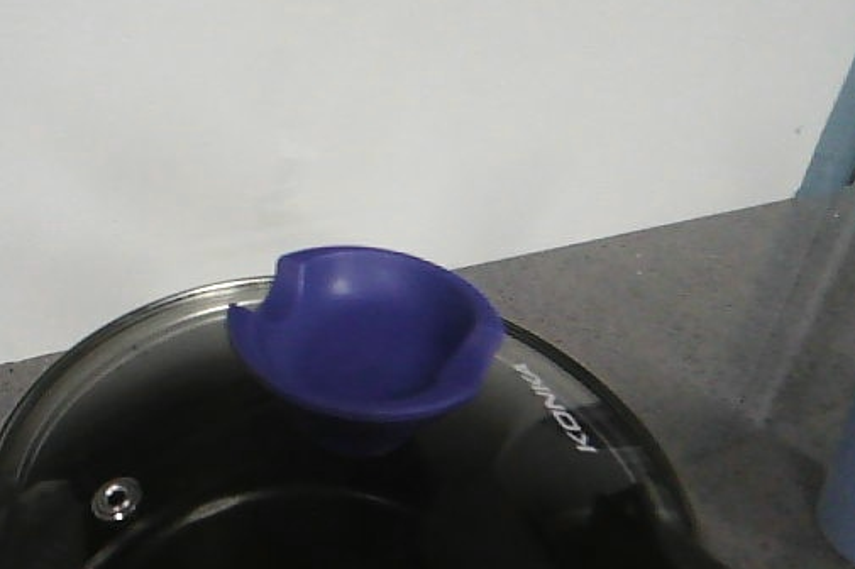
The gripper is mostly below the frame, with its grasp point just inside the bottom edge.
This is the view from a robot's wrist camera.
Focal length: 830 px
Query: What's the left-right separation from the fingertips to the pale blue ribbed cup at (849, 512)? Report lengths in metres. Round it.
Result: right: 0.24 m
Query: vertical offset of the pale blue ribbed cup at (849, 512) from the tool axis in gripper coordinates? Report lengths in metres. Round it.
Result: down: 0.16 m
